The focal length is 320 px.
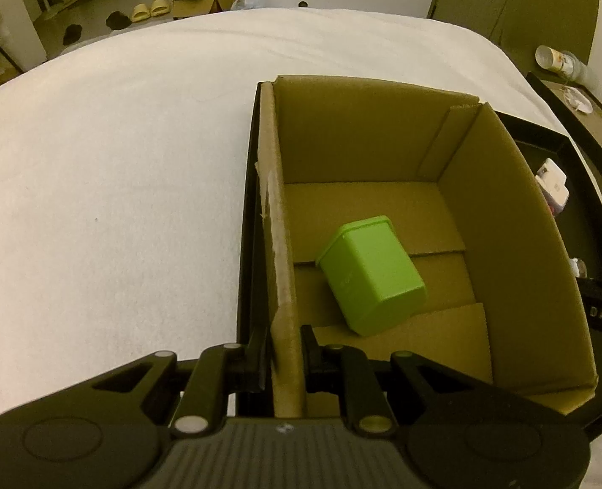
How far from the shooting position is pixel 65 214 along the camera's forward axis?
22.8 centimetres

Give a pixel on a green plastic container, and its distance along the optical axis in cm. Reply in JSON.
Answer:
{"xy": [372, 279], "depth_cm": 15.9}

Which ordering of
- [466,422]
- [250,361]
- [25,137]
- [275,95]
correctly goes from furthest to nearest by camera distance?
[25,137]
[275,95]
[250,361]
[466,422]

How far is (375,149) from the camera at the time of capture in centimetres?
21.8

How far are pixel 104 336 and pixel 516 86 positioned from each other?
0.62 meters

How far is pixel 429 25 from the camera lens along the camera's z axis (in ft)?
1.42

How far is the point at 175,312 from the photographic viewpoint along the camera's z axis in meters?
0.20

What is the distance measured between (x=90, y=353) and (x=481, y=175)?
31.2 centimetres

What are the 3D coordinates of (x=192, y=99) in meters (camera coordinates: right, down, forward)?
(-0.114, -0.157, 0.298)

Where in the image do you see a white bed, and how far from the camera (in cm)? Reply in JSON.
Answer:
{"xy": [98, 186], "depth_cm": 24.4}

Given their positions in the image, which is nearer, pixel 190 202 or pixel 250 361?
pixel 250 361

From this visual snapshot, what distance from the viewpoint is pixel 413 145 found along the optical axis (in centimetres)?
21.7

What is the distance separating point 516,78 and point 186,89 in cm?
51.1

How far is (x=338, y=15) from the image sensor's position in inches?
16.22

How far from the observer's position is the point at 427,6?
116.3 cm

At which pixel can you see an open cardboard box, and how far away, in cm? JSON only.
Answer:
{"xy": [275, 228], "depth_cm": 11.9}

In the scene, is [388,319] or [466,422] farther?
[388,319]

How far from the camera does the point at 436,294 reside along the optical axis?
0.21 metres

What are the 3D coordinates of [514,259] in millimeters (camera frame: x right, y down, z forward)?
(143, 8, 174)

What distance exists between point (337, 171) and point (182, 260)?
0.13 meters
